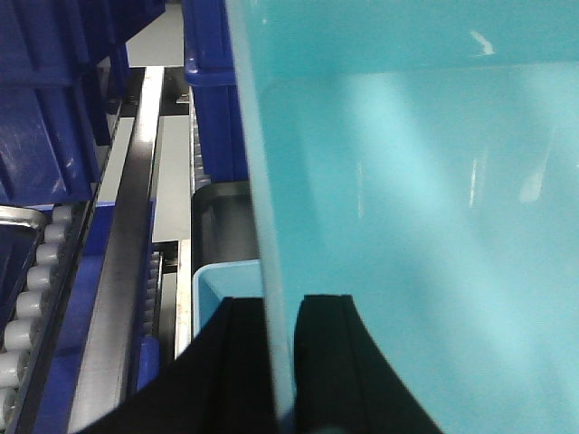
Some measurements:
Q: I need to know if pixel (292, 323) is closer than 300 mm to the camera. (yes/no)
A: Yes
Q: Is distance camera to pixel (349, 325) smaller than 61 mm? (yes/no)
A: No
Q: depth check: pixel (203, 23) vs pixel (307, 137), which is farther
A: pixel (203, 23)
Q: At what distance from the camera does pixel (546, 70) appear (mm)? No need to be exact. Leave out the unit.
A: 240
Q: Quick one: depth of pixel (422, 346) (mm)? No need to be exact. Leave out the unit.
A: 186
Q: Distance, pixel (307, 137) to pixel (292, 323) (mm)? No need to be exact. Leave out the unit.
A: 97
